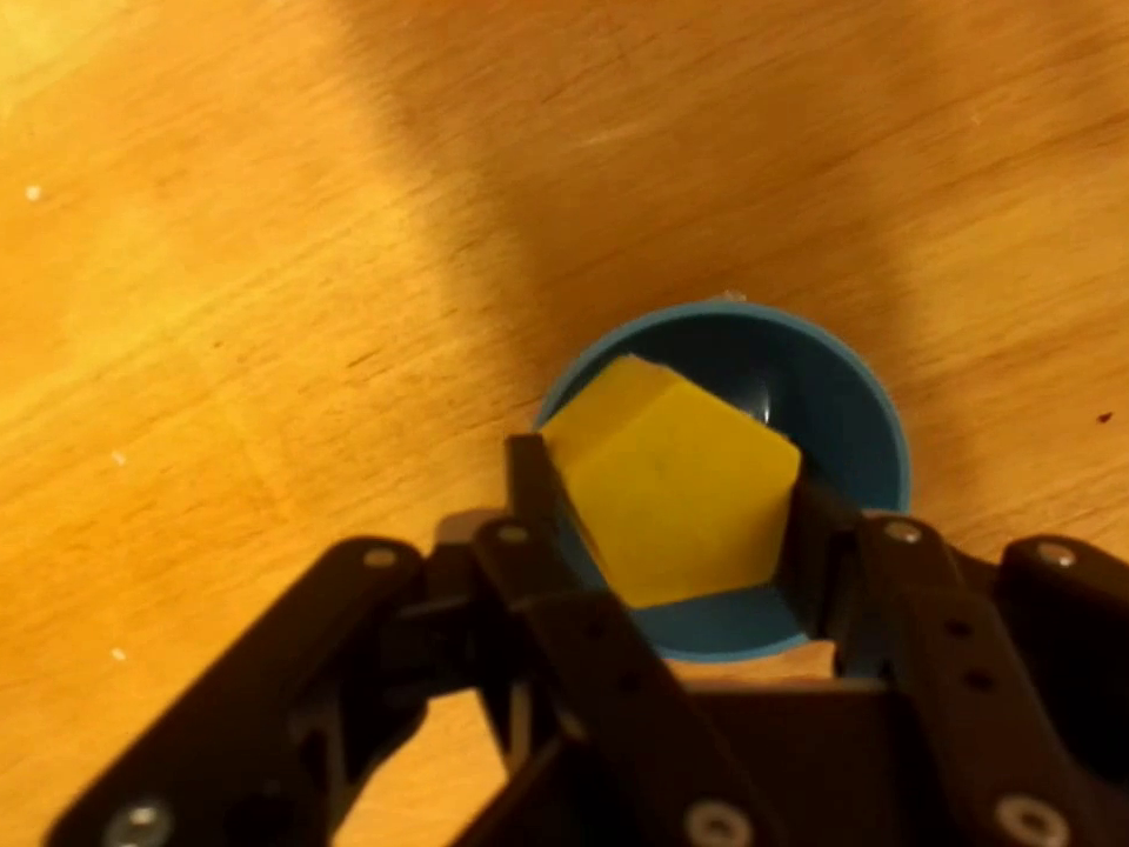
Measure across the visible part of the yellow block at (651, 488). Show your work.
Actual size ≈ 3.9 cm
Edges: (576, 519), (782, 436)
Apparent size = √((782 − 576)² + (519 − 436)²) = 222 px
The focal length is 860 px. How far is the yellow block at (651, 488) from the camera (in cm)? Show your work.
Depth = focal length × actual size / apparent size = 860 × 3.9 / 222 = 15.1 cm
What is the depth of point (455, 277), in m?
0.270
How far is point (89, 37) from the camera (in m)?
0.270
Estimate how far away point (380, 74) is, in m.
0.260
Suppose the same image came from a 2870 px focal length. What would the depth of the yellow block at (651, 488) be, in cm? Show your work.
Depth = focal length × actual size / apparent size = 2870 × 3.9 / 222 = 50.4 cm
